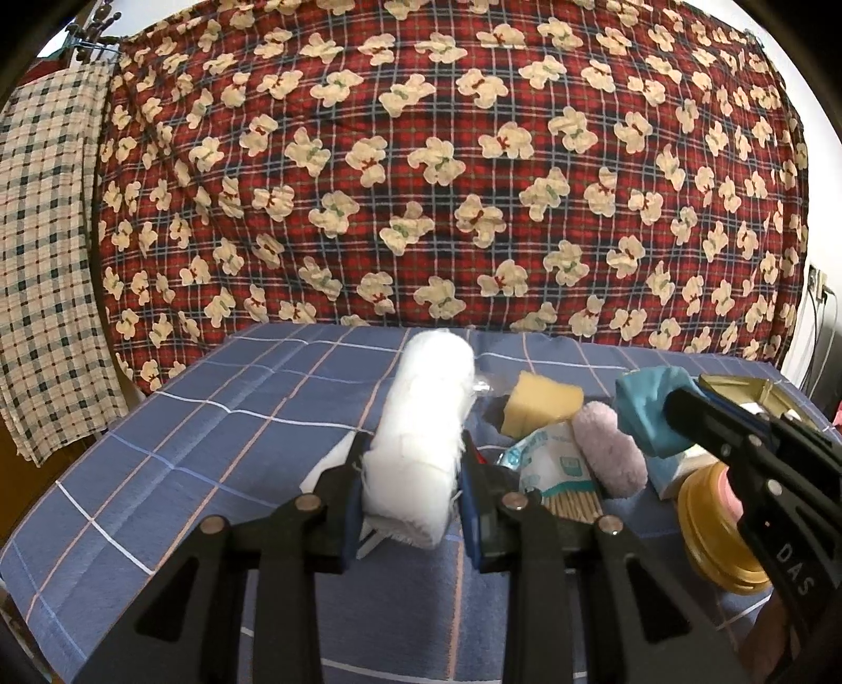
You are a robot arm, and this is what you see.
[request] From the camera's view, which side of the white gauze roll at pixel (410, 464) should I push, right or left, to slide it toward the yellow sponge at pixel (539, 402)?
[reply] left
[request] From the camera's perspective, is 'to the right of the white gauze roll at pixel (410, 464)' a wrong description of where the yellow sponge at pixel (539, 402) is?
[reply] no
[request] With fake shallow focus locked on the nearest part of the scene, which of the white gauze roll at pixel (410, 464) or the yellow sponge at pixel (539, 402) would look softer?
[reply] the yellow sponge
